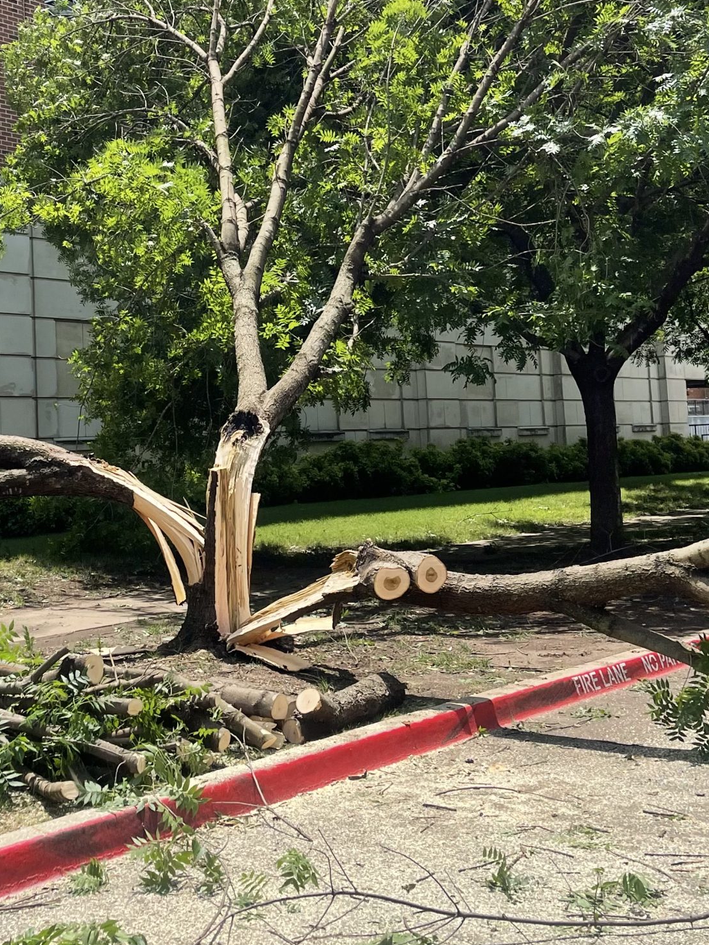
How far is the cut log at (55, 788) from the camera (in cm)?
594.9
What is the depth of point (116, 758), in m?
6.047
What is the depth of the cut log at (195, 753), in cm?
629.3
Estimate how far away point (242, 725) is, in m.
6.664
